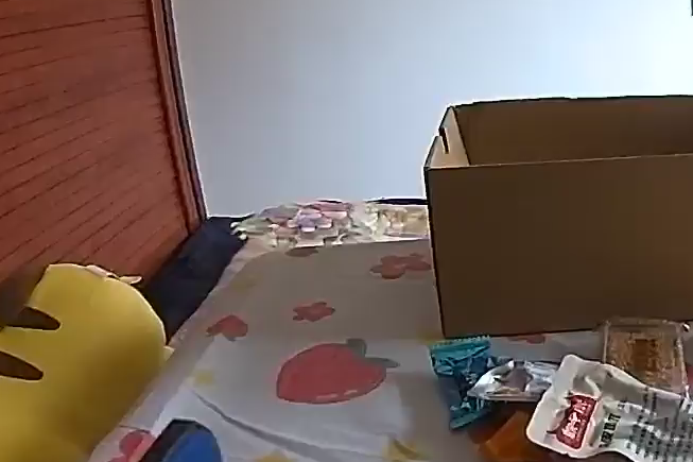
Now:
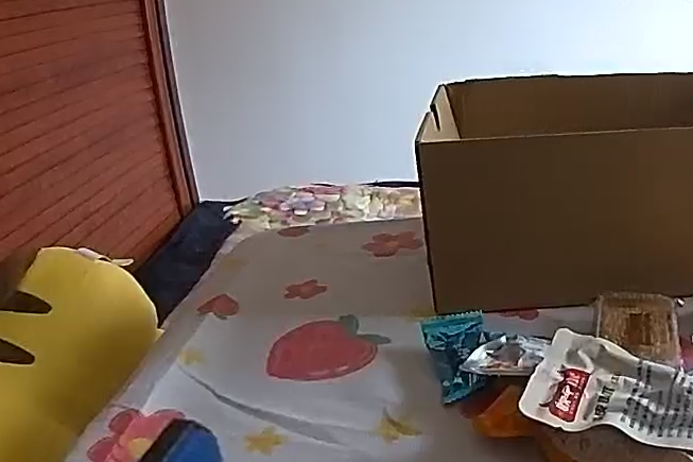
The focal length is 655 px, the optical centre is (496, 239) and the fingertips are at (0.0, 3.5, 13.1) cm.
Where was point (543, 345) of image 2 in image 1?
[551, 371]
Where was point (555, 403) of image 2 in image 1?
[562, 429]
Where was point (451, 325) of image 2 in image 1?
[459, 350]
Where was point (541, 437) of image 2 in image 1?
out of view
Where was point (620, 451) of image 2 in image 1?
out of view
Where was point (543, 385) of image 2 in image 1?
[550, 412]
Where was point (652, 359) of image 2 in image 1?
[658, 385]
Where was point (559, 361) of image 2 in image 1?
[567, 388]
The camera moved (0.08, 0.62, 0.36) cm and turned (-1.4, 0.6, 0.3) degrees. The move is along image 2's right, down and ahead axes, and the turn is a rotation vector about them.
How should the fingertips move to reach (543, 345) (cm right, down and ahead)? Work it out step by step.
In image 1: (551, 371)
Lens distortion: small
Corrected for the turn = (551, 371) rotated by (1.4, -0.6, -0.3) degrees = (545, 354)
Shift in y = 354 − 345 = 9 px, too small to triangulate
Depth by eye ≈ 36.5 cm
Right of the camera = (x − centre x) × depth / focal length = (543 − 496) × 36.5 / 655 = 2.6 cm
Down from the camera = (y − centre y) × depth / focal length = (345 − 239) × 36.5 / 655 = 5.9 cm
From the fingertips = (right, down, depth) − fingertips = (2.6, 5.9, 36.5) − (0.0, 3.5, 13.1) = (2.6, 2.4, 23.4) cm
Would closing now pinch that exact spot? no
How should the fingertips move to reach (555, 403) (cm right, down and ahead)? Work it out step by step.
In image 1: (562, 429)
Lens distortion: small
Corrected for the turn = (562, 429) rotated by (1.4, -0.6, -0.3) degrees = (556, 411)
Shift in y = 411 − 403 = 8 px, too small to triangulate
Depth by eye ≈ 29.3 cm
Right of the camera ≈ 2.7 cm
Down from the camera ≈ 7.5 cm
From the fingertips = (right, down, depth) − fingertips = (2.7, 7.5, 29.3) − (0.0, 3.5, 13.1) = (2.7, 4.0, 16.2) cm
Would closing now pinch that exact spot? no
